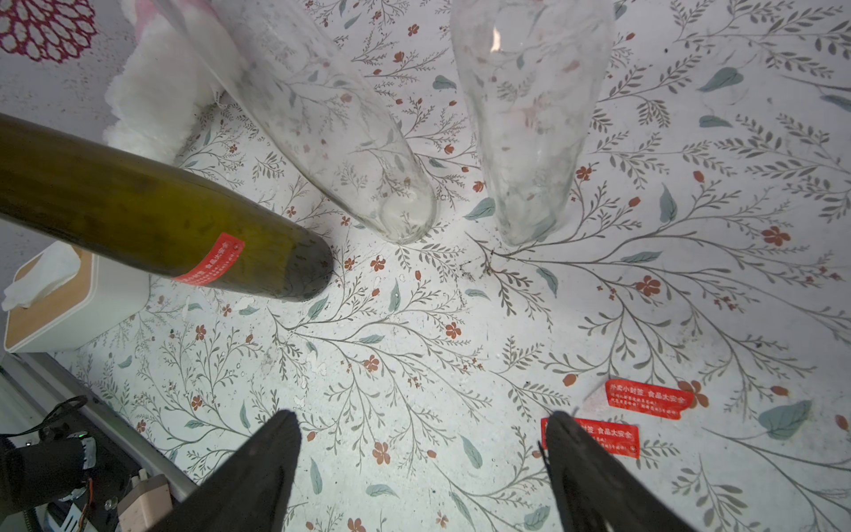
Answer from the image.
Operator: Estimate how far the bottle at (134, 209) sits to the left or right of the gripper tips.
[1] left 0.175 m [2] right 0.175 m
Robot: 1
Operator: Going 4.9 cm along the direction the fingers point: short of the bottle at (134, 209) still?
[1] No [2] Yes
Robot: 2
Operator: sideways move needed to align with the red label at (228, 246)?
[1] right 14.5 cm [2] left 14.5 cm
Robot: 2
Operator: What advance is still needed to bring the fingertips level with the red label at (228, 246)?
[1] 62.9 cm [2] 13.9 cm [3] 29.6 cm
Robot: 2
